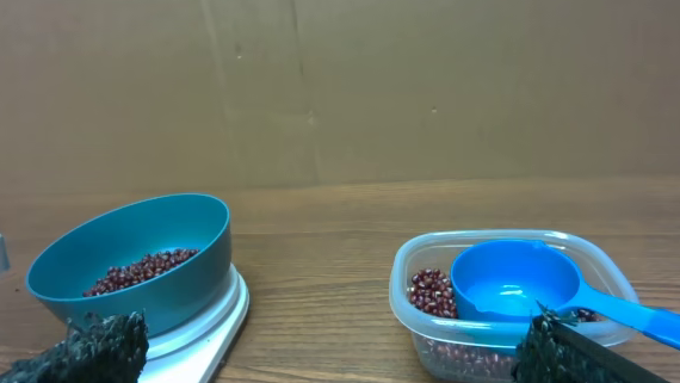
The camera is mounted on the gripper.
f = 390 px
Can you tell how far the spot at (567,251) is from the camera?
Approximately 31.2 cm.

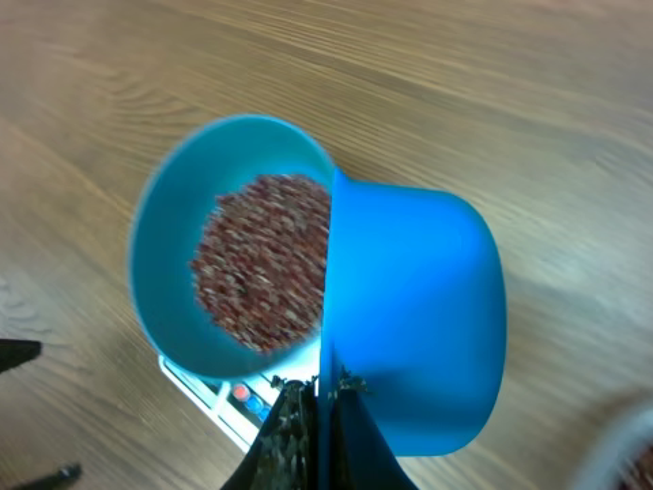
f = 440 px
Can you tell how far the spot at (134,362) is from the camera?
Approximately 42.6 cm.

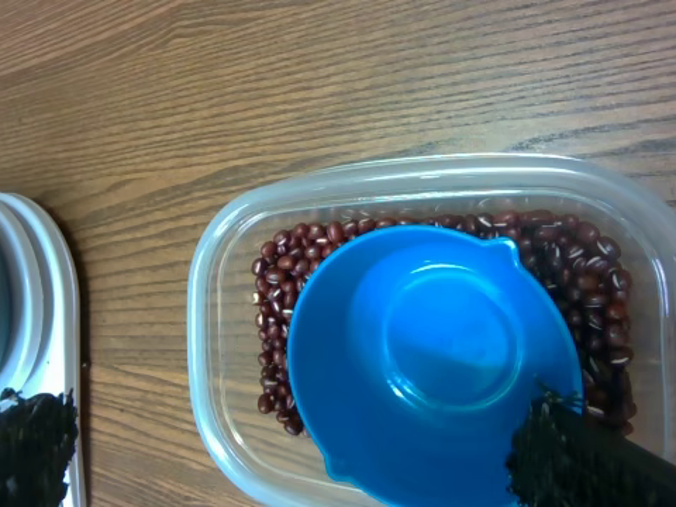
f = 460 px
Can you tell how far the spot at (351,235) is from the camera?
Approximately 17.4 cm.

